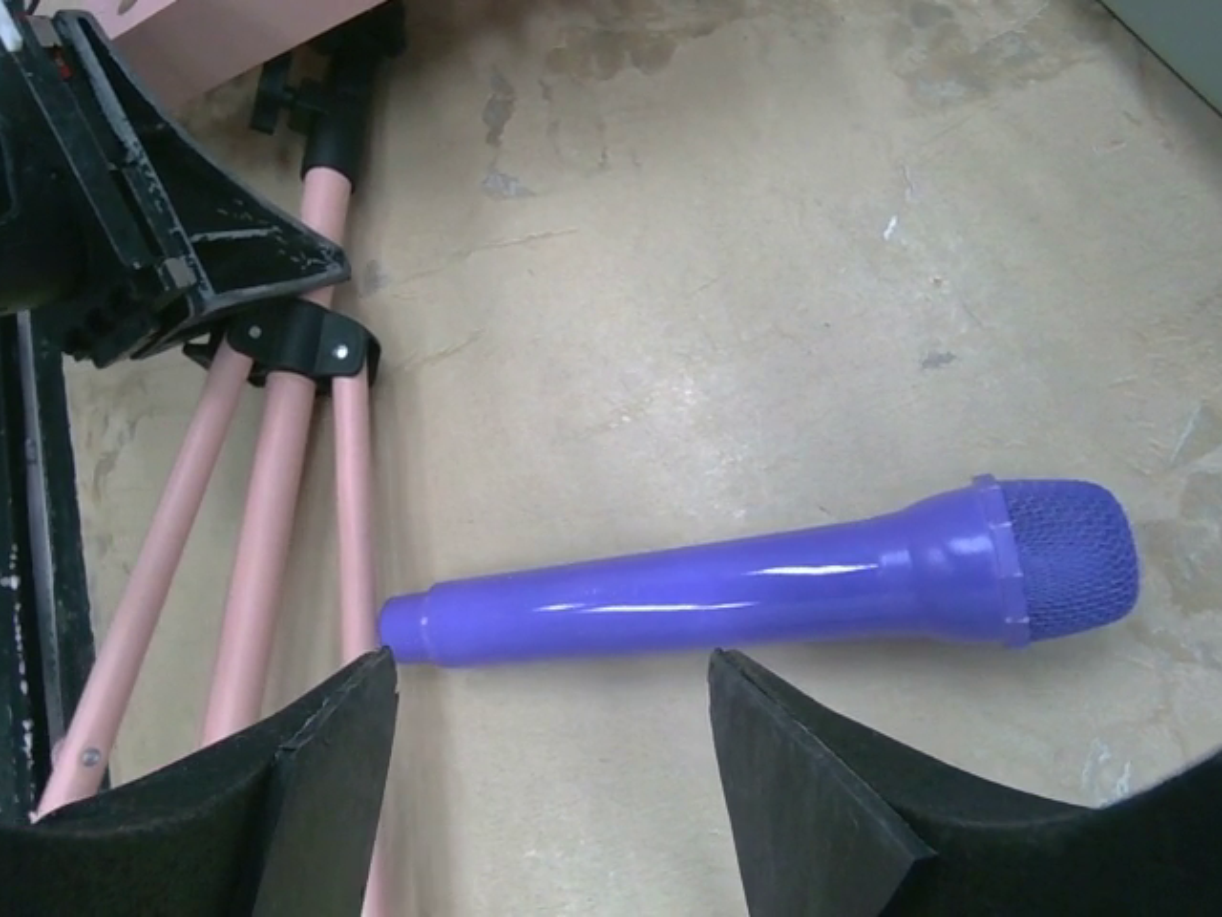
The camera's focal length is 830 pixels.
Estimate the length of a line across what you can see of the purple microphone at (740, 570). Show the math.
Real span: about 20.5 cm
Edge pixels: (453, 581), (1134, 555)
Apparent span = sqrt((1134 - 453)^2 + (581 - 555)^2) = 681 px
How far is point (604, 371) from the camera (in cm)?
32.2
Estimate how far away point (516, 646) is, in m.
0.28
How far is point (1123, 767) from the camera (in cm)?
23.5
